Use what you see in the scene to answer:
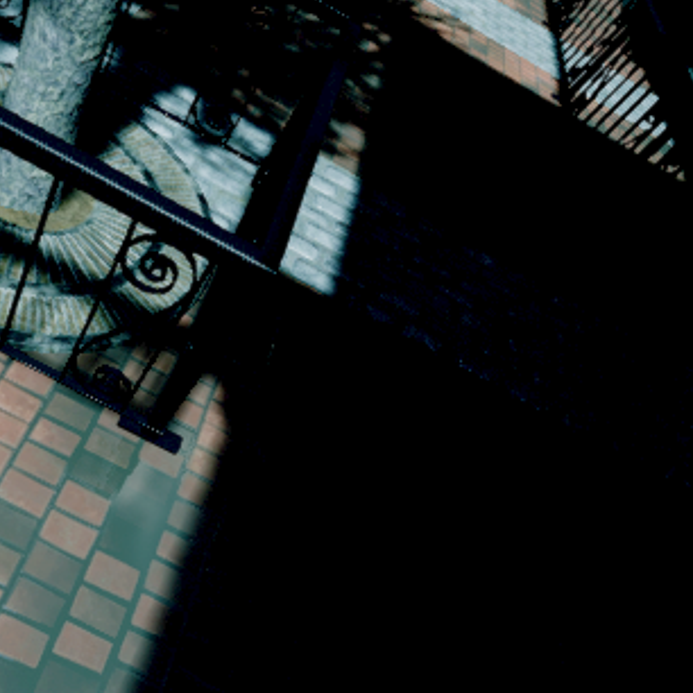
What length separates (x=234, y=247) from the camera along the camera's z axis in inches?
80.5

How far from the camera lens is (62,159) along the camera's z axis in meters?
1.89

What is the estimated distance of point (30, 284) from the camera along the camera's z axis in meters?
2.83

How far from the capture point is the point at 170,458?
2.77m

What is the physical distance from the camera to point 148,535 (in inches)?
100

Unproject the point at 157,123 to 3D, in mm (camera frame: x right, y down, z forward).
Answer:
(-1091, -1277, 3967)

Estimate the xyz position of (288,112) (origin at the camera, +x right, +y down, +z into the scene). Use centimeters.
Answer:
(-42, -158, 484)

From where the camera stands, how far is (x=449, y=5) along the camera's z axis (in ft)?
25.4

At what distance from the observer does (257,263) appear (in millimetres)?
2064

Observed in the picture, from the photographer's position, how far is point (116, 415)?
274 centimetres

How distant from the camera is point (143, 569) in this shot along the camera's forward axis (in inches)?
96.9

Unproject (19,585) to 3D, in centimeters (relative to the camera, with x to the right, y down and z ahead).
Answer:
(-105, 77, 218)

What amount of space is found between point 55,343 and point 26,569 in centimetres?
91
